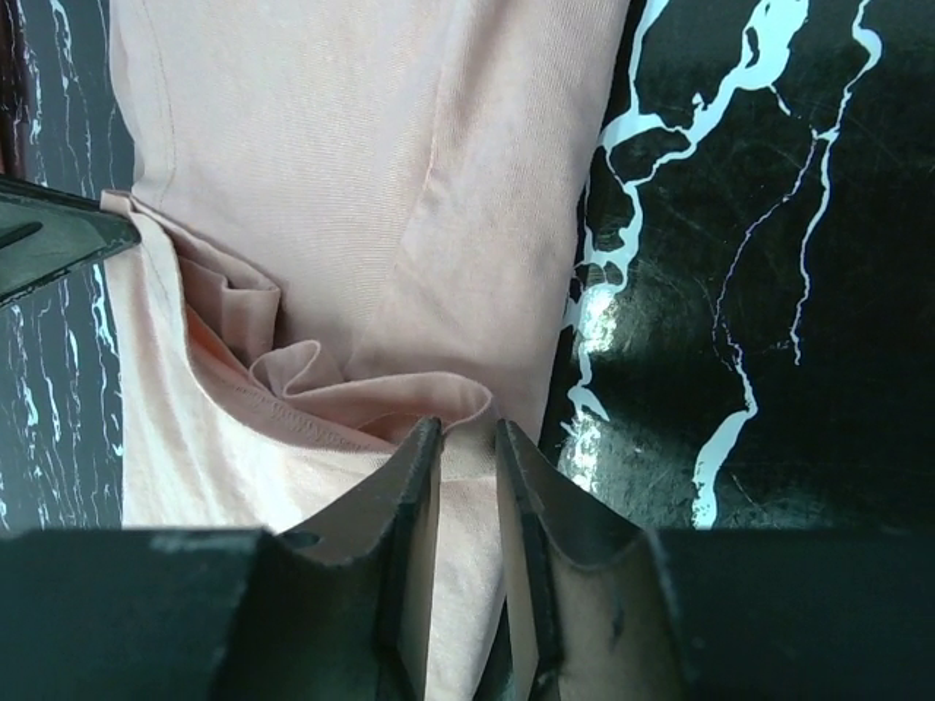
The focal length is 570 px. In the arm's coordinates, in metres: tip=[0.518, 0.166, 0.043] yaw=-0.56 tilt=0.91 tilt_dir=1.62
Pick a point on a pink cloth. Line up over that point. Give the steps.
Pink cloth: pixel (361, 168)
Going straight down, the gripper lands at: (479, 425)
Error right in the picture ≈ -0.052 m
Error up in the picture ≈ 0.073 m
Picture right, in the arm's axes = (cos(yaw), sin(yaw)) = (cos(-0.56), sin(-0.56)) = (0.847, -0.531)
Picture up, in the arm's axes = (-sin(yaw), cos(yaw)) = (0.531, 0.847)
Move = error right · picture right + error up · picture up = -0.052 · (0.847, -0.531) + 0.073 · (0.531, 0.847) = (-0.005, 0.089) m
Goal = tip + move = (0.518, 0.166) + (-0.005, 0.089) = (0.513, 0.255) m
Length of the move = √((-0.005)² + 0.089²) = 0.089 m
Lined up already (within 0.02 m)? 0.089 ≥ 0.02, so no
